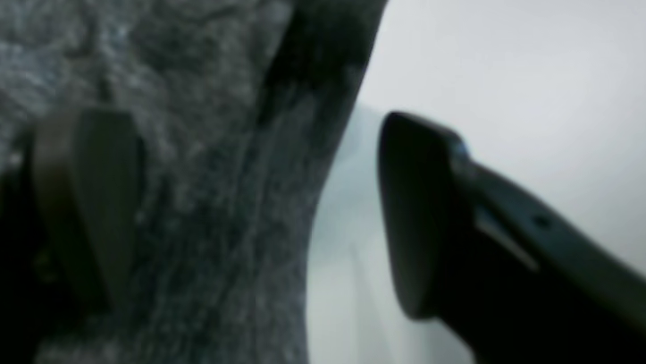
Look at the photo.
Question: Distance of the spot at column 486, row 88 from the lens (mm)? Just the number.
Answer: 172

Question: Depth to the spot at column 104, row 55, please. [mm] Just the number.
Answer: 110

Question: Estimate the camera's range to the spot at column 45, row 56. [mm] Just the number.
Answer: 111

Question: does the camera sit more than 100 mm from the spot at column 344, row 134
Answer: Yes

Question: Depth to the spot at column 326, row 343, please. [mm] Just the number.
Answer: 132

